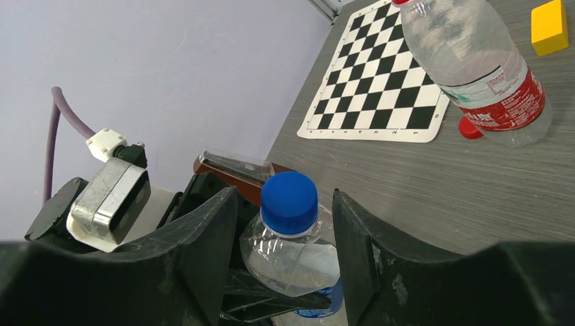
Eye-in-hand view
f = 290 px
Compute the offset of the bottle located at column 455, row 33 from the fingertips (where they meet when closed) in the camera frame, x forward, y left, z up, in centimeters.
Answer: (6.1, -12.4, 11.1)
